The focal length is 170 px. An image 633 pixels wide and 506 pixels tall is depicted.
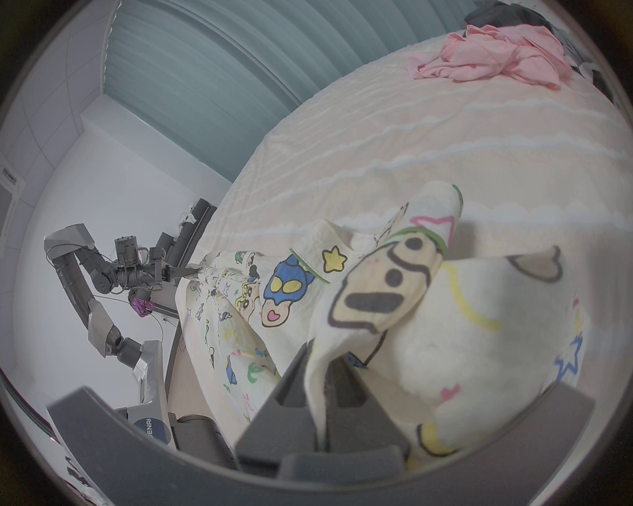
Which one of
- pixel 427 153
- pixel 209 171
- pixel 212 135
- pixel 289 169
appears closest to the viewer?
pixel 427 153

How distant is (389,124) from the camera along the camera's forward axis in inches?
7.82

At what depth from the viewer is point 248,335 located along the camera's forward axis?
0.474 ft

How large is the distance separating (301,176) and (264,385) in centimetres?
30.4

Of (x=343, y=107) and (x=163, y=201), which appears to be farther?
(x=163, y=201)

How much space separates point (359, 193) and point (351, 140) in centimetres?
13.7

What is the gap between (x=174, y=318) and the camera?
188.2cm

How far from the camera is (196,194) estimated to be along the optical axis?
1941 millimetres

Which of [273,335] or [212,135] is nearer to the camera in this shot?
[273,335]

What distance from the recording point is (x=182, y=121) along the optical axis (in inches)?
52.21

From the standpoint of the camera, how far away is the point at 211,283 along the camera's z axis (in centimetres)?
28.4

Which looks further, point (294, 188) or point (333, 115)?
point (333, 115)

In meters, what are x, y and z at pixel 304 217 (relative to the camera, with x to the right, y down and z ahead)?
(-0.015, -0.048, 0.224)

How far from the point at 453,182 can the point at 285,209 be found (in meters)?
0.231

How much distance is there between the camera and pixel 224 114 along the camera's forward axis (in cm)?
125.3

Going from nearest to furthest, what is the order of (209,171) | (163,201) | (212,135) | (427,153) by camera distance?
(427,153), (212,135), (163,201), (209,171)

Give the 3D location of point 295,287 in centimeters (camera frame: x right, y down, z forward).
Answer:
(-1.6, 2.7, 13.3)

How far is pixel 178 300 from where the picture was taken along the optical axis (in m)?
0.659

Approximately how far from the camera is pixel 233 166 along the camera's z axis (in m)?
1.940

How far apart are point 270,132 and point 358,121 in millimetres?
1198

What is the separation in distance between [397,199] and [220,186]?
265.4 centimetres

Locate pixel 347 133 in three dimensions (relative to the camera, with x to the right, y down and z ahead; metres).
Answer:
(0.056, -0.213, 0.264)

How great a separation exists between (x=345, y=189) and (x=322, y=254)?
0.316 feet
